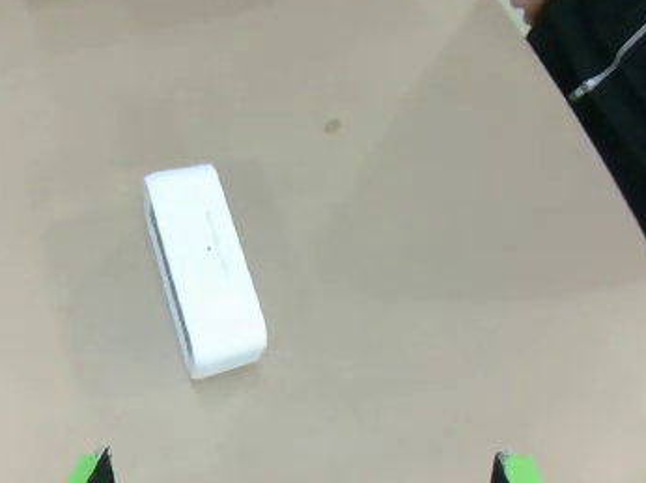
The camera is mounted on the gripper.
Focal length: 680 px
Q: quick q: the surface at (329, 176) under 0.3 meters from the cam?
A: No
Q: At what distance from the camera does the surface at (391, 459) appear? In m, please. No need to be exact.
A: 0.46 meters
Q: Work out how far the surface at (170, 135) is from the camera's viewpoint. In m, please. No need to be exact.
A: 0.53 meters
Q: How far is the surface at (301, 38) from where the picture was taken? In m, please. No need to be exact.
A: 0.59 meters
Q: How far away does the surface at (605, 211) sit from the point where this was shot? In m, please. No need to be exact.
A: 0.59 meters
Q: What's the camera depth reading for the surface at (96, 394)? In m, please. No need to be exact.
A: 0.44 meters
